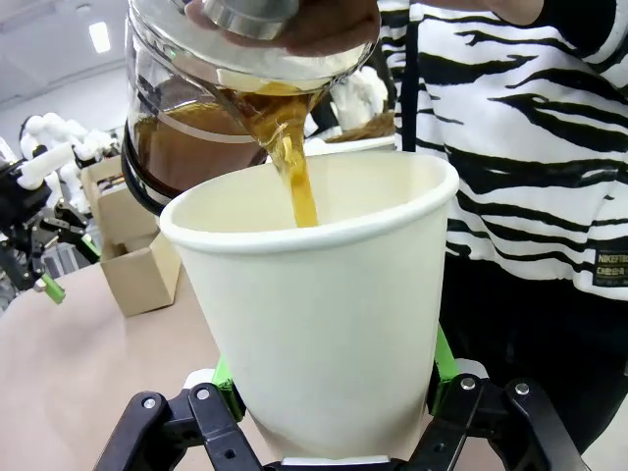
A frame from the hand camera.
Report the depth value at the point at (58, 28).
Around 249.5 centimetres.

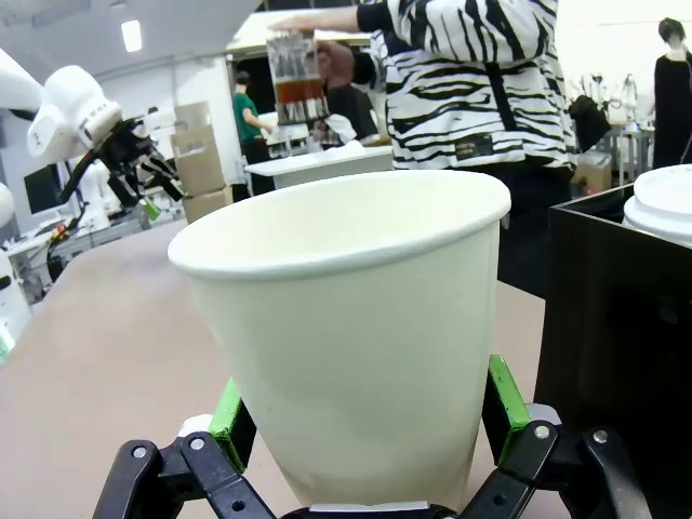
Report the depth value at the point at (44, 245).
Around 184.2 centimetres.

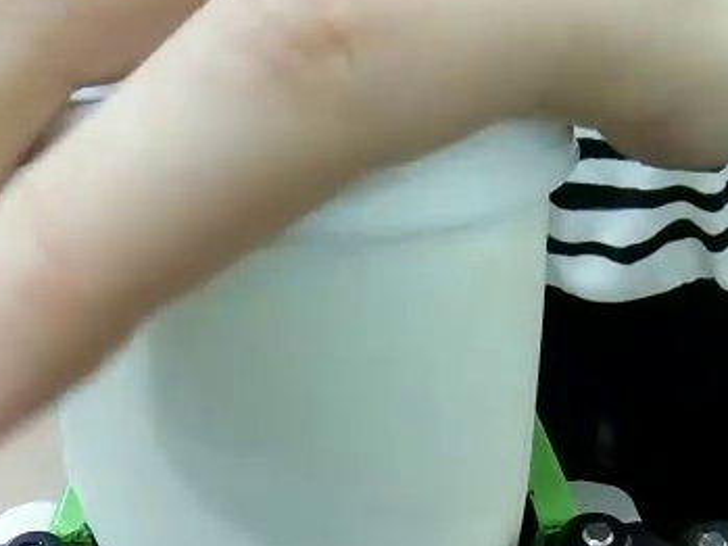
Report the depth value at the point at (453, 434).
Around 9.2 centimetres.

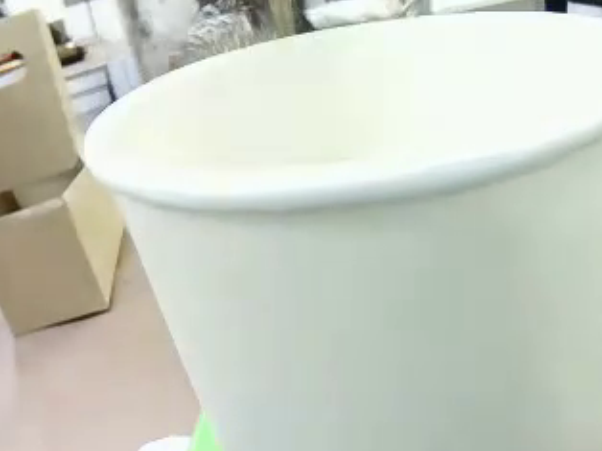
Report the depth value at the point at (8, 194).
Around 59.1 centimetres.

